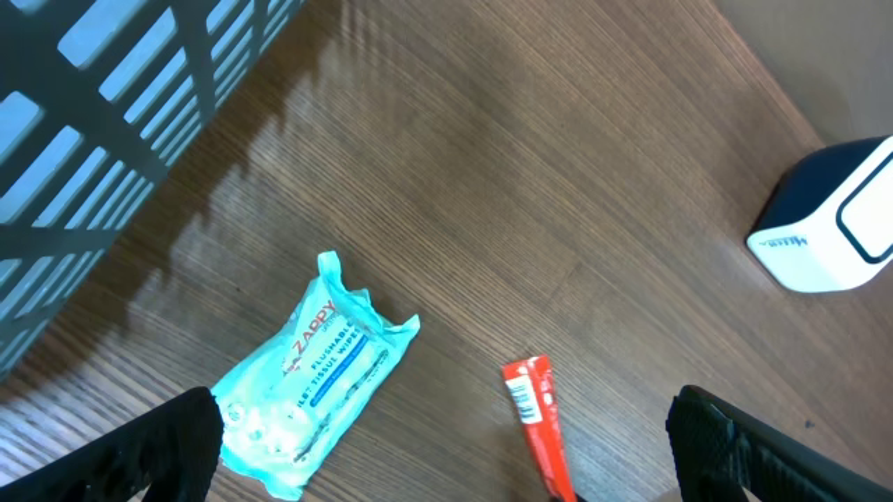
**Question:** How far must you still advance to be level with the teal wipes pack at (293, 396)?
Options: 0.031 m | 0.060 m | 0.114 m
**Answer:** 0.114 m

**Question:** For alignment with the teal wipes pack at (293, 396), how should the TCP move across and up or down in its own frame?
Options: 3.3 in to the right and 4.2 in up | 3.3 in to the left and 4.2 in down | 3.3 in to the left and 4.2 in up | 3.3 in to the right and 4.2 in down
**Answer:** 3.3 in to the left and 4.2 in down

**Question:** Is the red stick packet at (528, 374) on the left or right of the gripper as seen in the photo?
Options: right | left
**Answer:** right

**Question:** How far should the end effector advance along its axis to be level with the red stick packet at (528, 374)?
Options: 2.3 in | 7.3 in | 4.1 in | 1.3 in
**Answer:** 7.3 in

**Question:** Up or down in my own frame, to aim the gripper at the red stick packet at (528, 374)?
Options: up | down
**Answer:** down

